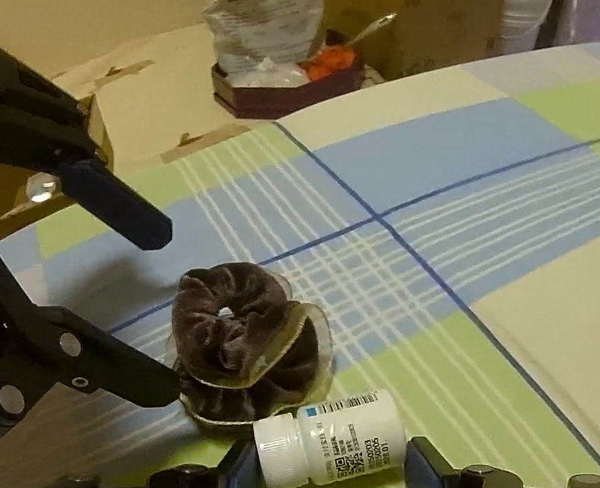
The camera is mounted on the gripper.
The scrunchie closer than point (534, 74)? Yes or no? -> yes
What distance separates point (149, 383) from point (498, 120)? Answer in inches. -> 10.5
